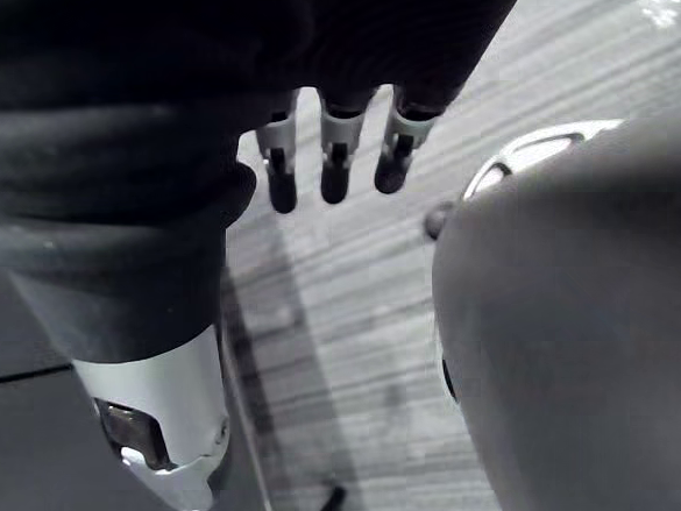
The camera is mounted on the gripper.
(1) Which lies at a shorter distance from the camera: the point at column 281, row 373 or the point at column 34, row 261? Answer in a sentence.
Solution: The nearer one is the point at column 34, row 261.
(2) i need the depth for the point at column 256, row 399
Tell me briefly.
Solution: 71.6 cm.
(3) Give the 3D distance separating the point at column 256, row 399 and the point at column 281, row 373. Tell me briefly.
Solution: Roughly 8.9 cm in a straight line.
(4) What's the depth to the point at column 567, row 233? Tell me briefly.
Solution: Approximately 6.9 cm.
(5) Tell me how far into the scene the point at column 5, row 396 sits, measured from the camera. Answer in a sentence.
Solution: It's 24.7 cm away.
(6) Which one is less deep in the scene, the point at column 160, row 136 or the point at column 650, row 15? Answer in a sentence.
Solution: The point at column 160, row 136 is closest.
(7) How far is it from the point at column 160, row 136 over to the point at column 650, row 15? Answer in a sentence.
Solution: It comes to 66.7 cm.
